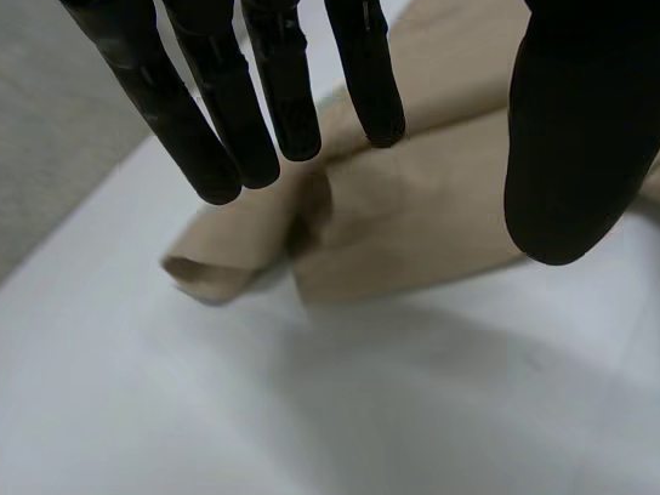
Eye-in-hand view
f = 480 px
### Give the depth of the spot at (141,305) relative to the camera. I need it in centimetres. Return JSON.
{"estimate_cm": 32.7}

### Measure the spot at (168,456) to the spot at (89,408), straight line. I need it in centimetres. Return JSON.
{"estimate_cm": 8.5}

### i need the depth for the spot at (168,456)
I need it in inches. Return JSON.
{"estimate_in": 8.9}

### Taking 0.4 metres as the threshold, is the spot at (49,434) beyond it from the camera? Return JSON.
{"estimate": false}

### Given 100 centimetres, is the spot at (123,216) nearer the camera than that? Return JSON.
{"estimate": true}

